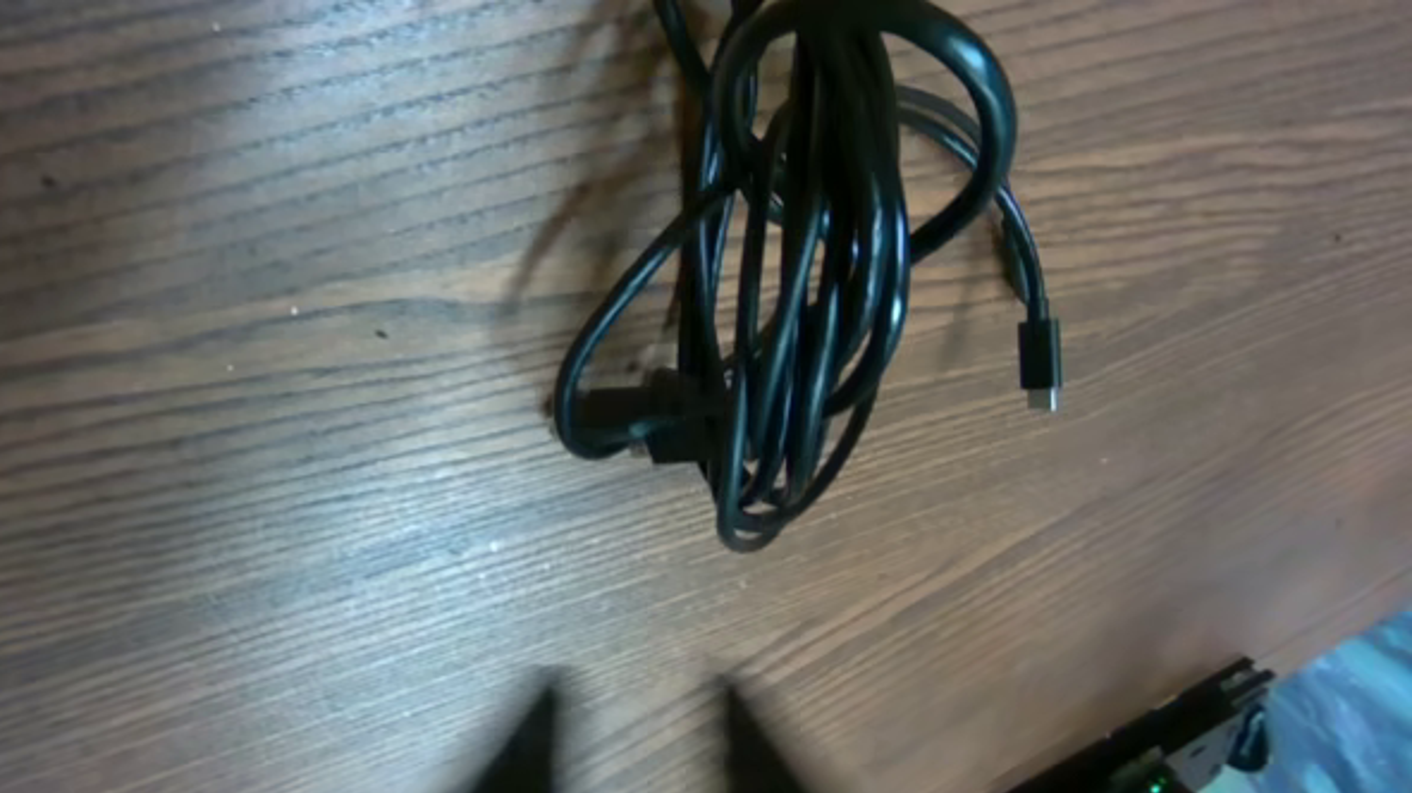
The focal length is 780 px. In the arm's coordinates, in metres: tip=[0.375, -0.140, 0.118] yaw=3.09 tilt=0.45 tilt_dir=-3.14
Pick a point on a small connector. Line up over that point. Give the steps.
Small connector: pixel (1038, 330)
Spot straight below the gripper: (431, 375)
Offset right in the picture ≈ 0.191 m
Offset up in the picture ≈ -0.004 m
Picture right, in the arm's axes = (cos(yaw), sin(yaw)) = (cos(3.09), sin(3.09)) = (-0.999, 0.052)
Picture up, in the arm's axes = (-sin(yaw), cos(yaw)) = (-0.052, -0.999)
Move = offset right · picture right + offset up · picture up = 0.191 · (-0.999, 0.052) + (-0.004) · (-0.052, -0.999) = (-0.191, 0.014) m
New position = tip + move = (0.375, -0.140) + (-0.191, 0.014) = (0.184, -0.126) m
Distance to move = √((-0.191)² + 0.014²) = 0.192 m
Lined up before the move (within 0.02 m)? 0.192 ≥ 0.02, so no
